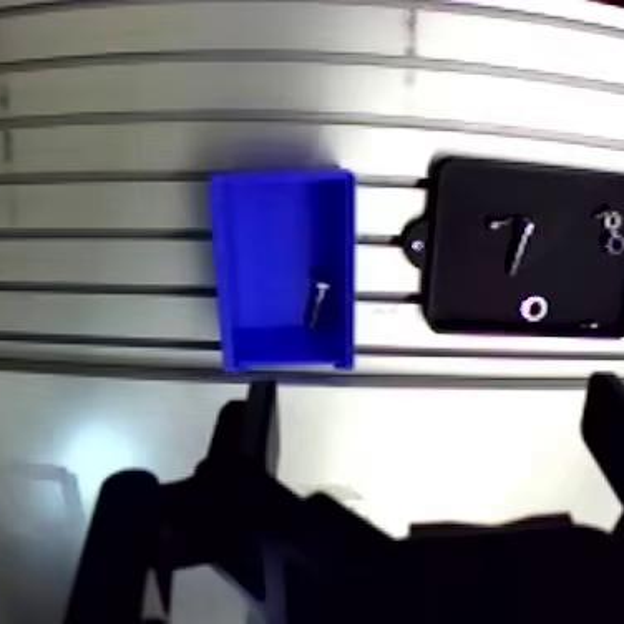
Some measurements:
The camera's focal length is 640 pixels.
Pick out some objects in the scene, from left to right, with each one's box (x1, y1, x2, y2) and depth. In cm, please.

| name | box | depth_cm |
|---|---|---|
| blue plastic bin | [211, 169, 355, 372] | 52.8 |
| metal ring | [519, 295, 549, 322] | 54.8 |

